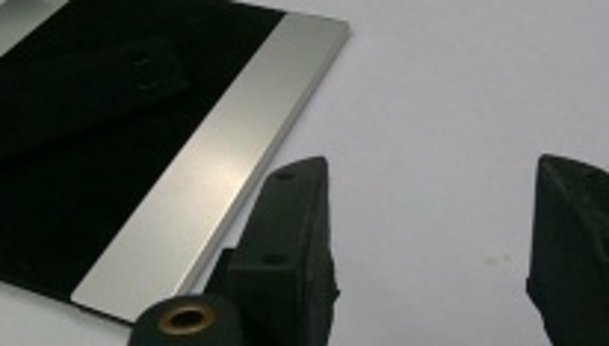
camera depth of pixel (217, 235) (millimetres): 210
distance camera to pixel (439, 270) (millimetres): 197
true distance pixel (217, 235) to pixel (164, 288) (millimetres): 24
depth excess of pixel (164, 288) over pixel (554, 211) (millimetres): 108
